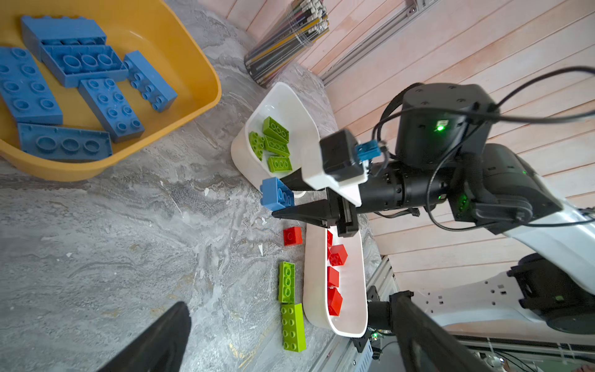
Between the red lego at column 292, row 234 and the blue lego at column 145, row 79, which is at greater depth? The red lego
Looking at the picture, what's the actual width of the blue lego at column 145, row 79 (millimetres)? About 35 millimetres
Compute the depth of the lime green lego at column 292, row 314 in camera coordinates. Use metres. About 0.35 metres
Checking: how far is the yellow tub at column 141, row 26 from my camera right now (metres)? About 0.30 metres
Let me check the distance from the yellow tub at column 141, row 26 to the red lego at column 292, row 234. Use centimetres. About 39 centimetres
